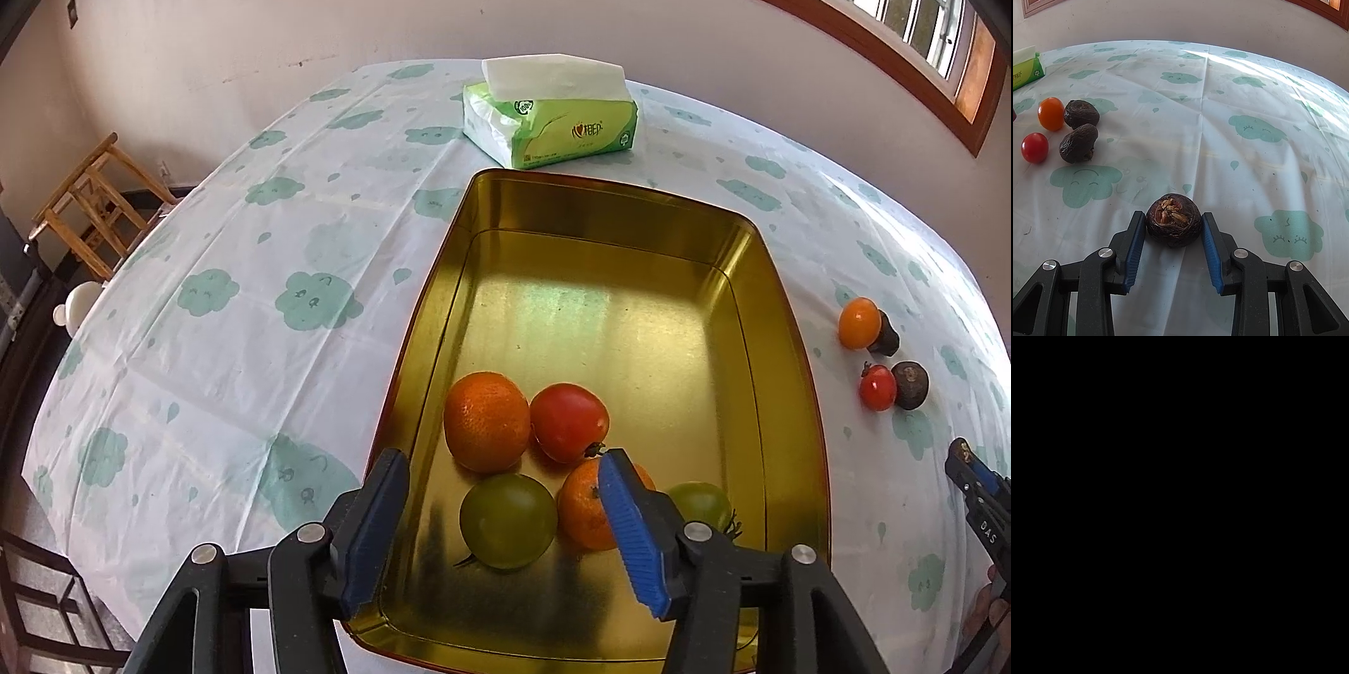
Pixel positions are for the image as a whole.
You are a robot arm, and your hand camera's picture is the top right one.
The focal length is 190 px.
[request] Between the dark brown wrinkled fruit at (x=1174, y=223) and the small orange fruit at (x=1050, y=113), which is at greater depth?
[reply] It would be the small orange fruit.
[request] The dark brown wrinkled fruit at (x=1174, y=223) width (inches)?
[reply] 1.3 inches wide.
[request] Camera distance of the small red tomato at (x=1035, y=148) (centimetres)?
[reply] That's 14.6 centimetres.
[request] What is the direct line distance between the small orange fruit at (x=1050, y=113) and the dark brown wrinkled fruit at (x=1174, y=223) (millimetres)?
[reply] 175 millimetres
